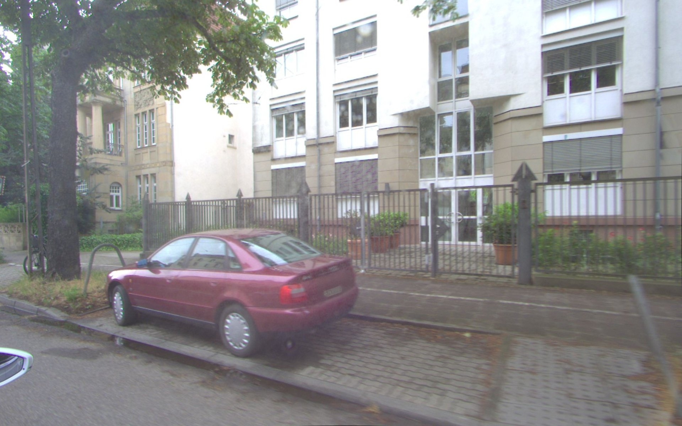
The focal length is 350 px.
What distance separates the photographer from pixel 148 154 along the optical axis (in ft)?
75.9

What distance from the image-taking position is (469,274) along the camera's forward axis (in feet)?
24.6

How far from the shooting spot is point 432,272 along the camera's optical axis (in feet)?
26.5

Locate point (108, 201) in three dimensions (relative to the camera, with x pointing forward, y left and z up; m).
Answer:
(23.17, 15.49, 1.16)

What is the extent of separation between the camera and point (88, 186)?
923 inches

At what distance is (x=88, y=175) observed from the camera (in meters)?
23.1

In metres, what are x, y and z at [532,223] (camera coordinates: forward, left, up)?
(6.91, -3.79, -0.07)

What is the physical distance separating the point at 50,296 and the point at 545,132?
1416 centimetres

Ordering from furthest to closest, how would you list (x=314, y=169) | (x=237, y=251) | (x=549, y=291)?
(x=314, y=169), (x=549, y=291), (x=237, y=251)

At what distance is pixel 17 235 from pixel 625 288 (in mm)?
26113

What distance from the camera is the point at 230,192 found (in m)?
26.5

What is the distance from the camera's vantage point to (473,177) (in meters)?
13.5

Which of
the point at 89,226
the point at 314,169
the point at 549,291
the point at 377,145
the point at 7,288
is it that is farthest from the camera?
the point at 89,226

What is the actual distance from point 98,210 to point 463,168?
22.4 m

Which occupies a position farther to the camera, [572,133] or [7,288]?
[572,133]

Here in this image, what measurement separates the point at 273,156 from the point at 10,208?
1862 cm

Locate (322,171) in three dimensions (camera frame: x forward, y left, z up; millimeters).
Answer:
(16196, 884, 2125)

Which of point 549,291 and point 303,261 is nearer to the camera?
point 303,261

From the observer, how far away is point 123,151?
2456 centimetres

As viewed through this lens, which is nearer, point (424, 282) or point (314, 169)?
point (424, 282)

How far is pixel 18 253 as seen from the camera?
53.1 feet

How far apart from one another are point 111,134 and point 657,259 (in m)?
31.2

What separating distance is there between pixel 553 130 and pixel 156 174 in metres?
22.3
